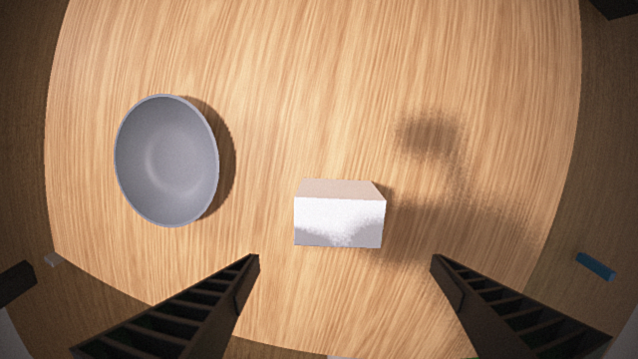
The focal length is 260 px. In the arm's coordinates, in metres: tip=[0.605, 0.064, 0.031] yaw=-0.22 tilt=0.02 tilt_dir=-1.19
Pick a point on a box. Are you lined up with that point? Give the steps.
Box: pixel (338, 213)
Going straight down, the gripper lands at: (340, 222)
Gap right in the picture: about -0.002 m
Gap up in the picture: about 0.006 m
Picture right, in the arm's axes = (cos(yaw), sin(yaw)) = (cos(-0.22), sin(-0.22)) = (0.976, -0.218)
Picture up, in the arm's axes = (-sin(yaw), cos(yaw)) = (0.218, 0.976)
Move = gap right * picture right + gap up * picture up = -0.002 * (0.976, -0.218) + 0.006 * (0.218, 0.976) = (-0.001, 0.006) m
Target = tip + move = (0.605, 0.064) + (-0.001, 0.006) = (0.604, 0.070) m
Distance to move = sqrt((-0.001)^2 + 0.006^2) = 0.006 m
Lined up (within 0.02 m)? 0.006 < 0.02, so yes
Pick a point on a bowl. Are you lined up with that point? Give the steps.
Bowl: pixel (166, 161)
Going straight down, the gripper lands at: (340, 222)
Gap right in the picture: about -0.175 m
Gap up in the picture: about 0.035 m
Picture right, in the arm's axes = (cos(yaw), sin(yaw)) = (cos(-0.22), sin(-0.22)) = (0.976, -0.218)
Picture up, in the arm's axes = (-sin(yaw), cos(yaw)) = (0.218, 0.976)
Move = gap right * picture right + gap up * picture up = -0.175 * (0.976, -0.218) + 0.035 * (0.218, 0.976) = (-0.163, 0.072) m
Target = tip + move = (0.605, 0.064) + (-0.163, 0.072) = (0.442, 0.136) m
Distance to move = sqrt((-0.163)^2 + 0.072^2) = 0.178 m
Lined up (within 0.02 m)? 0.178 >= 0.02, so no
